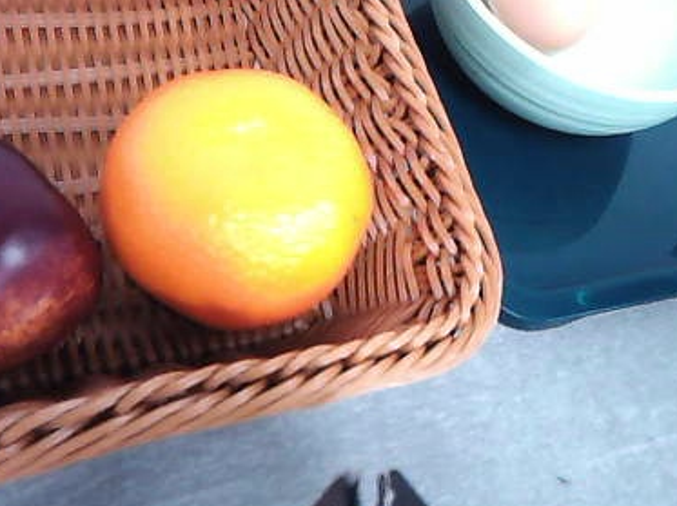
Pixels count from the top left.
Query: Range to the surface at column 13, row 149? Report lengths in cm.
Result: about 21.6cm
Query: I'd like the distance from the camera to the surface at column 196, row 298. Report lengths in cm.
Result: about 22.3cm
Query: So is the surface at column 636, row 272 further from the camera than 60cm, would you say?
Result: no
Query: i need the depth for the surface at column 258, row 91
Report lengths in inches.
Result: about 9.2in
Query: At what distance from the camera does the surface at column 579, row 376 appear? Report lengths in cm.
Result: about 29.6cm
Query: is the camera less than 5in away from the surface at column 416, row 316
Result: no
